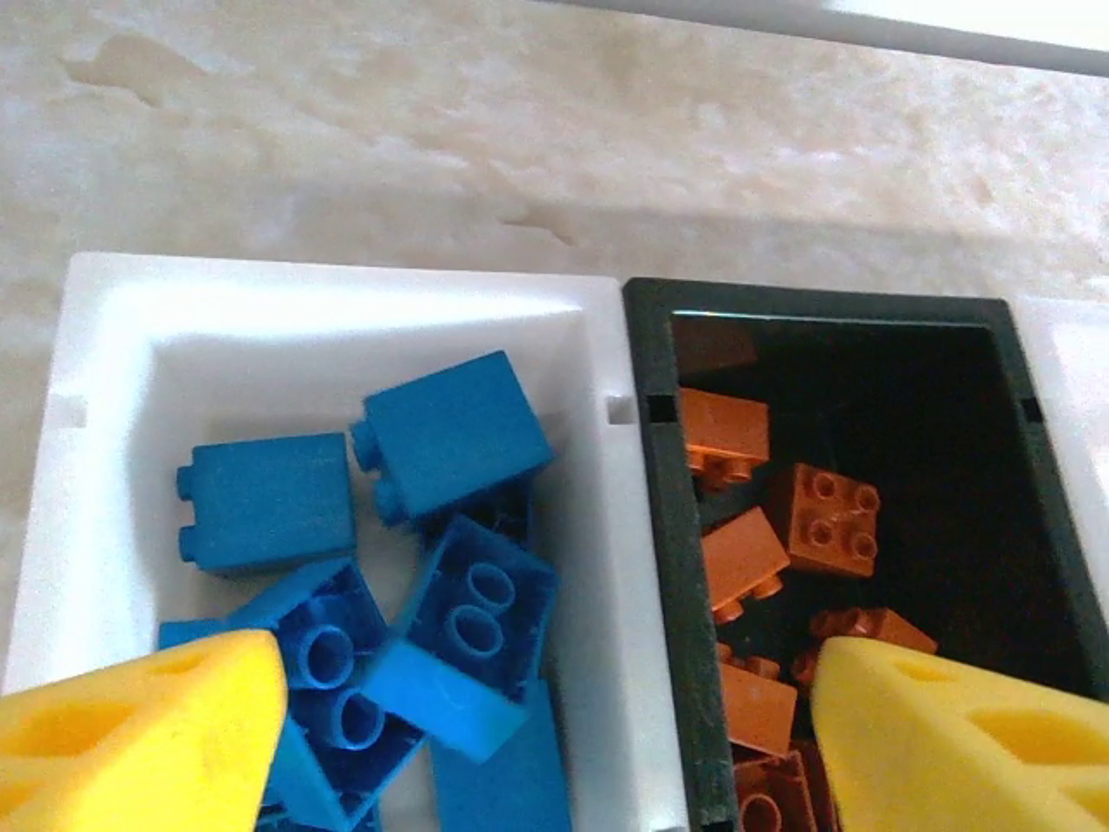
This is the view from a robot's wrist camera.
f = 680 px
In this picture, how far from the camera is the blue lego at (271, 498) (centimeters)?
17.5 cm or so.
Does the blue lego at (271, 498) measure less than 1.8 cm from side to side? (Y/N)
N
